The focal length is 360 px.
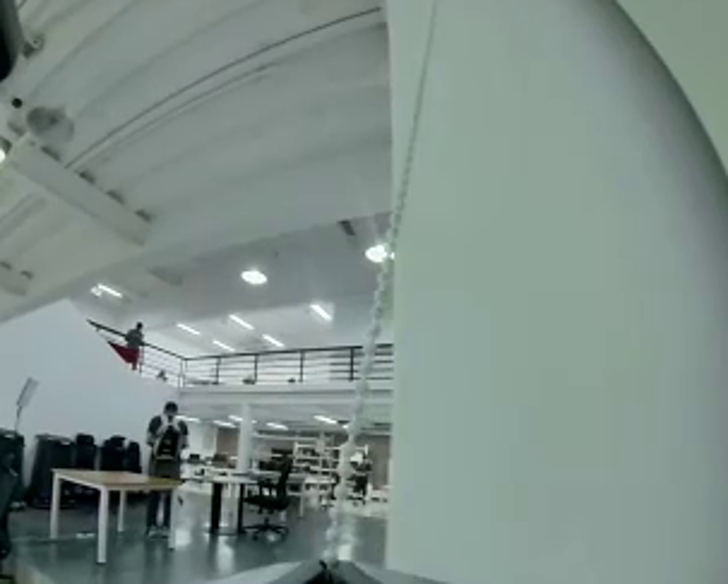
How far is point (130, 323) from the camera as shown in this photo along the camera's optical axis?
4375 mm

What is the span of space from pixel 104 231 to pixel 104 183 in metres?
0.405

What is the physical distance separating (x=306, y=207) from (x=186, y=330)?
343.4 centimetres

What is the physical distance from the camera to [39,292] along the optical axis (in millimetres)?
2491

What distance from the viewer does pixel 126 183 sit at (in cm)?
189.0

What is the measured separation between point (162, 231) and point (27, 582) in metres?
2.614

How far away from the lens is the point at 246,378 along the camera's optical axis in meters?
4.532

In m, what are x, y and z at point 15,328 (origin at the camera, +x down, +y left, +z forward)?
(0.153, 4.025, 3.197)

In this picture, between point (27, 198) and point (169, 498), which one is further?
point (169, 498)

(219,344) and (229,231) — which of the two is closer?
(229,231)

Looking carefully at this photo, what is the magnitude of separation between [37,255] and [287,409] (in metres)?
3.334

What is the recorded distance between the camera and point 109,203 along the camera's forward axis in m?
1.938

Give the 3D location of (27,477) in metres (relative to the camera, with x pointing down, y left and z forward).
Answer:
(1.905, 3.978, 2.843)

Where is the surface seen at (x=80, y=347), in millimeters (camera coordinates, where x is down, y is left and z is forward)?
(513, 3599, 3837)

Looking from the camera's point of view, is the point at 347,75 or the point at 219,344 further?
the point at 219,344

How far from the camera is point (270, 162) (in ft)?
5.970

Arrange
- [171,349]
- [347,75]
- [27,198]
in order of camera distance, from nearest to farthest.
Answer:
[347,75] < [27,198] < [171,349]

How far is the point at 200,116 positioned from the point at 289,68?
0.476m

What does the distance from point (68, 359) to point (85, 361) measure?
224 millimetres

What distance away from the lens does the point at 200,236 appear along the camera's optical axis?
78.37 inches

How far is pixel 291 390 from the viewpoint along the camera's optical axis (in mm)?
4500

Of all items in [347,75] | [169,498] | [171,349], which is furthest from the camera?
[171,349]

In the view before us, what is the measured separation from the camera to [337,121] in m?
1.609
